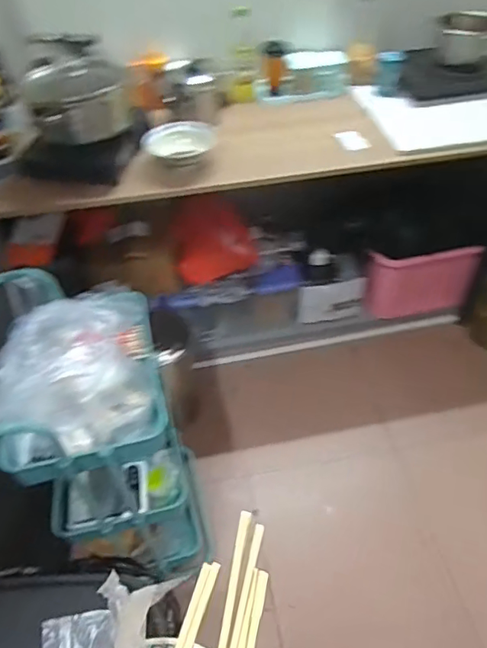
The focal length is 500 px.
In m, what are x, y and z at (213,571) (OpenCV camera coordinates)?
(-0.024, 0.197, 0.396)

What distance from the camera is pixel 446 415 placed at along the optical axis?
172.7cm

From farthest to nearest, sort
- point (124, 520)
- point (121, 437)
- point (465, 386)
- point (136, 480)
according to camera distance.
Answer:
point (465, 386)
point (136, 480)
point (124, 520)
point (121, 437)

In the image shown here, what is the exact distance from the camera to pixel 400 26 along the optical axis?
5.359 ft

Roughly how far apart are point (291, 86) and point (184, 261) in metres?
0.68

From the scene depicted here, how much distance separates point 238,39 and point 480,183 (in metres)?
0.98

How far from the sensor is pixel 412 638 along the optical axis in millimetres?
1269

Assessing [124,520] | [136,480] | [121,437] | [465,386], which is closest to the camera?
[121,437]

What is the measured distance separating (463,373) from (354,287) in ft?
1.63

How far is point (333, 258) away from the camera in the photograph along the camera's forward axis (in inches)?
72.84

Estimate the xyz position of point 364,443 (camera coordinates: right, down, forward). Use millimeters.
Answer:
(425, 420, 1748)

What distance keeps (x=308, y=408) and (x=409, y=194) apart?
34.87 inches

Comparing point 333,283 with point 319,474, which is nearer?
point 319,474

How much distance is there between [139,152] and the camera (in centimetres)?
136.2

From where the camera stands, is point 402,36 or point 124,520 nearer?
point 124,520

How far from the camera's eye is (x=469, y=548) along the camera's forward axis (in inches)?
57.64

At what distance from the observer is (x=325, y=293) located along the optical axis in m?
1.90

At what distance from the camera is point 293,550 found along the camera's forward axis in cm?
148.6

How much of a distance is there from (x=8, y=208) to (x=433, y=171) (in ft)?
4.52

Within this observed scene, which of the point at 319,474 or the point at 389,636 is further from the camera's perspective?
the point at 319,474

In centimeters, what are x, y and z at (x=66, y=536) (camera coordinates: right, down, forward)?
(-36.9, 44.4, 103.9)

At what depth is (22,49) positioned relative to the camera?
1.48 metres

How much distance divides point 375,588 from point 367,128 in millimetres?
1340
